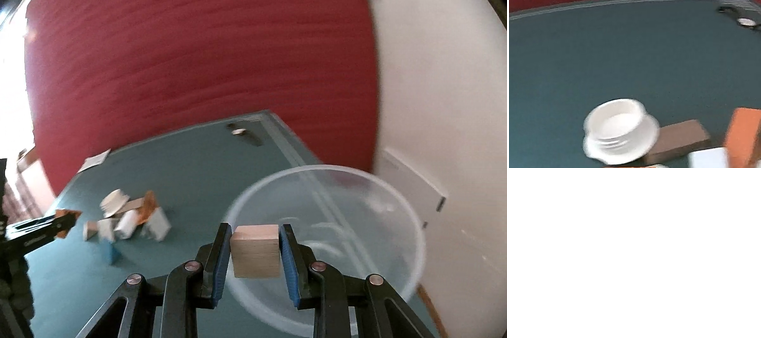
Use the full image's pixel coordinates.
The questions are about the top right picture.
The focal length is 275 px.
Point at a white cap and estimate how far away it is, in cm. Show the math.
Location: (621, 130)
Endpoints: (584, 132), (659, 132)
Span in pixels = 659 − 584 = 75 px
Physical span ≈ 6.3 cm
Distance from the camera = focal length × physical span / span in pixels = 275 × 6.3 / 75 = 23.1 cm
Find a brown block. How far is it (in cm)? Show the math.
Location: (681, 139)
Endpoints: (668, 125), (679, 158)
Span in pixels = √((679 − 668)² + (158 − 125)²) = 35 px
Physical span ≈ 3.1 cm
Distance from the camera = focal length × physical span / span in pixels = 275 × 3.1 / 35 = 24.4 cm
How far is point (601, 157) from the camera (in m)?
0.227
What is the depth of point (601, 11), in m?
0.476
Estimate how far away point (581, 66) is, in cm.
34.4
